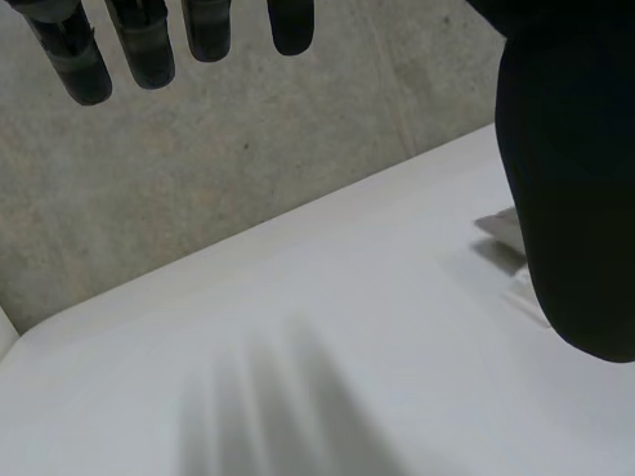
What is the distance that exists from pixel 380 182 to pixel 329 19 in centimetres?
21.3

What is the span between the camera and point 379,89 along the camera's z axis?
0.671m

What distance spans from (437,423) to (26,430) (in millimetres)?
307

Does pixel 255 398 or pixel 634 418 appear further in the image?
pixel 255 398

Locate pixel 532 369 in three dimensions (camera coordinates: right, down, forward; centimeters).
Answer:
(9.8, 6.0, 23.0)

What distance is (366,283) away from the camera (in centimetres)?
37.5

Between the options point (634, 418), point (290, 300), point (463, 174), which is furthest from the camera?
point (463, 174)

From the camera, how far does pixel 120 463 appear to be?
0.279 meters

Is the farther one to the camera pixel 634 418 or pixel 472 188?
pixel 472 188

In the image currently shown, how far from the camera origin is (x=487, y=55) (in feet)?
2.280

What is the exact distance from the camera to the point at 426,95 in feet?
2.257

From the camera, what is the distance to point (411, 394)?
24.4 cm

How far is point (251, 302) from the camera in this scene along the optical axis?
0.424m

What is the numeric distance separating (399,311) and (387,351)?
0.136 feet

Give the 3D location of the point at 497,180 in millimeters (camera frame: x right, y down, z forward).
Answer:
(170, -54, 478)

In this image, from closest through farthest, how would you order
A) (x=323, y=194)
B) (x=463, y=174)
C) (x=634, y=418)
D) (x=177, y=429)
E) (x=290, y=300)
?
(x=634, y=418) < (x=177, y=429) < (x=290, y=300) < (x=463, y=174) < (x=323, y=194)

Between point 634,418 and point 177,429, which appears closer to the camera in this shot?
point 634,418

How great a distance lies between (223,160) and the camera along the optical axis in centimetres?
64.3

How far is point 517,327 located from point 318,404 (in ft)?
0.363

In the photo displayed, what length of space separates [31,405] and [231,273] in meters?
0.211

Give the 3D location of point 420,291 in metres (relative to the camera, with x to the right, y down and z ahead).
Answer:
(0.068, 0.035, 0.335)

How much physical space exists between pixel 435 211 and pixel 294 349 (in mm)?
206

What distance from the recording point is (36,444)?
1.108 feet
